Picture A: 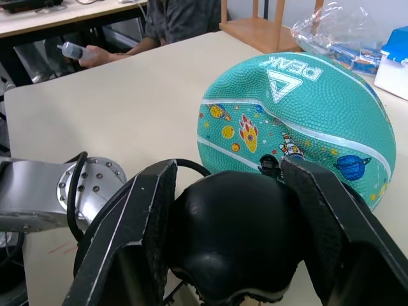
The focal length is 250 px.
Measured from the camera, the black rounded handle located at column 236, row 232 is 69 millimetres away.
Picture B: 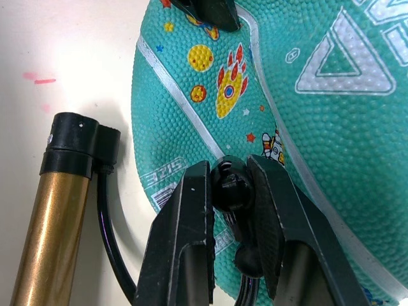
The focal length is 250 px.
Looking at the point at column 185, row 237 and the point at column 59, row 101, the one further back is the point at column 59, row 101.
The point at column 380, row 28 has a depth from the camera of 68 millimetres.
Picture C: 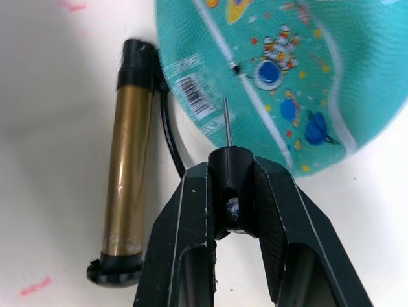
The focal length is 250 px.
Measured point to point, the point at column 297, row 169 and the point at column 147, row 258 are 119 millimetres apart.
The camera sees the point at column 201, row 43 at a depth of 170 millimetres.
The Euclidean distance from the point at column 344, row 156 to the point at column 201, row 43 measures 113 millimetres.
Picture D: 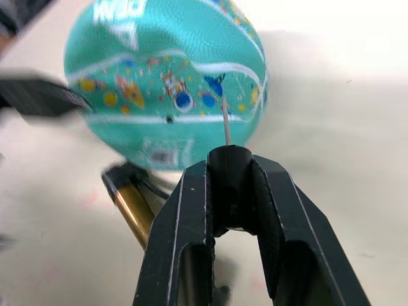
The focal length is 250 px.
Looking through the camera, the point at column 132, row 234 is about 277 millimetres away.
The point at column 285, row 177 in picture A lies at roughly 92 millimetres from the camera.
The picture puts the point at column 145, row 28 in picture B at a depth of 123 millimetres.
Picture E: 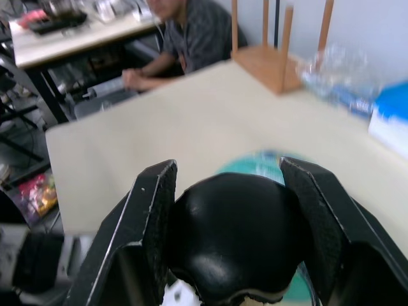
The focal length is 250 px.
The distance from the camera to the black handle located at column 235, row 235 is 69 millimetres.
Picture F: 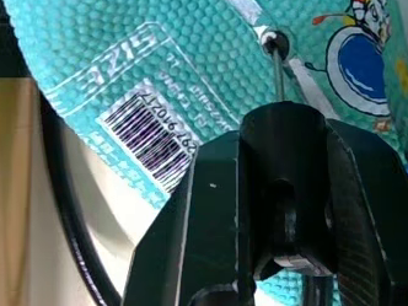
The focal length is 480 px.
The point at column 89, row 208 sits 167 millimetres from the camera.
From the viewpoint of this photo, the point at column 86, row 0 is 97 millimetres away.
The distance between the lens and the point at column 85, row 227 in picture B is 173 millimetres.
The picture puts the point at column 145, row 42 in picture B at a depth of 122 millimetres.
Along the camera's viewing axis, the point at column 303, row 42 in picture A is 604 millimetres out.
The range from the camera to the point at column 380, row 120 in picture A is 176 millimetres.
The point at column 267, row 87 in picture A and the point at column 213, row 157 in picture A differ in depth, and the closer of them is the point at column 267, row 87 in picture A.
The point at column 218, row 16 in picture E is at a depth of 1028 millimetres.
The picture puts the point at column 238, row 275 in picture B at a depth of 109 millimetres.
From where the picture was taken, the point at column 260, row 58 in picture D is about 184 millimetres away.
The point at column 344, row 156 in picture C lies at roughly 138 millimetres from the camera.
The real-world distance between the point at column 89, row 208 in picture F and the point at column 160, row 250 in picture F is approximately 105 millimetres.
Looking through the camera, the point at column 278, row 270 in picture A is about 66 millimetres away.
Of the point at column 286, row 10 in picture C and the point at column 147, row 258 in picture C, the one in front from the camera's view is the point at column 147, row 258 in picture C.
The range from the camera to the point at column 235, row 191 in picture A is 78 millimetres.
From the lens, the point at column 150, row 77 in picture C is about 199 millimetres away.
